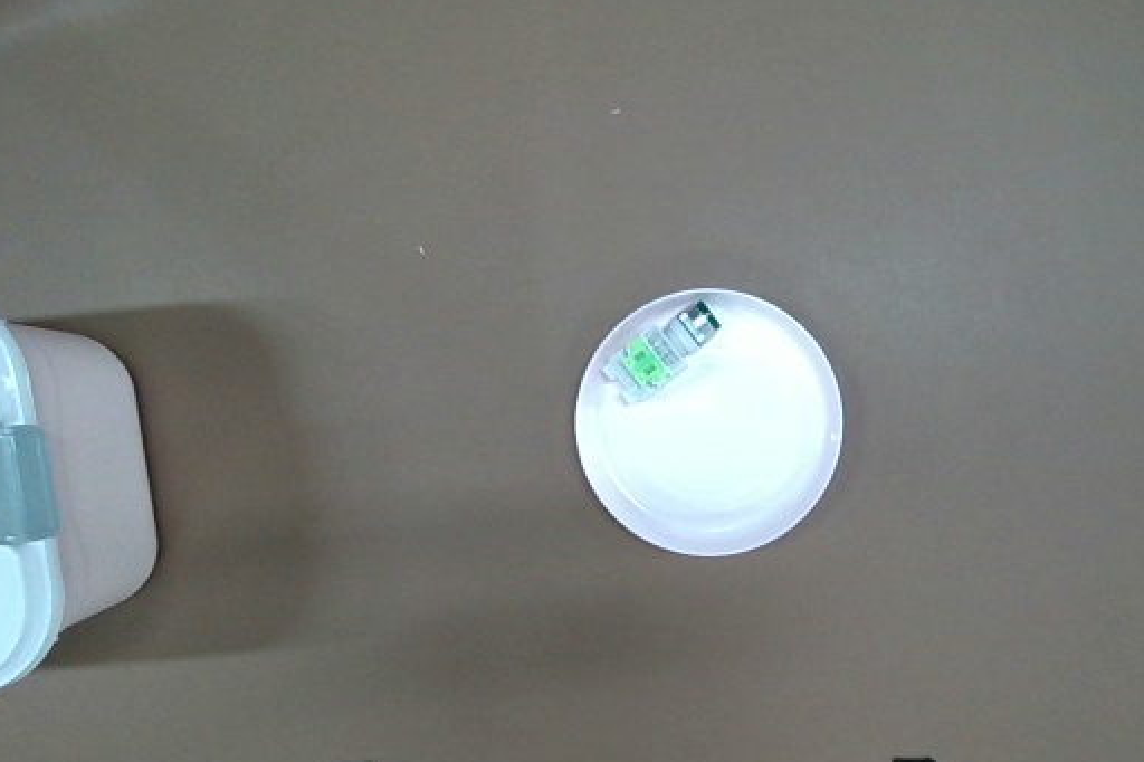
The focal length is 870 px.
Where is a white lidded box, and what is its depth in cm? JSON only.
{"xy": [18, 588], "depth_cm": 48.2}
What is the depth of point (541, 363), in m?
0.62
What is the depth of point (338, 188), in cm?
61.1
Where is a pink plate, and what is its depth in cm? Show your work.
Pixel: (733, 479)
Edges: (575, 423), (843, 423)
Size in pixels = 843 - 575 = 268 px
Real size ≈ 18.6 cm
Distance = focal length * real size / size in pixels = 870 * 18.6 / 268 = 60.4 cm
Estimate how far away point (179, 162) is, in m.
0.61
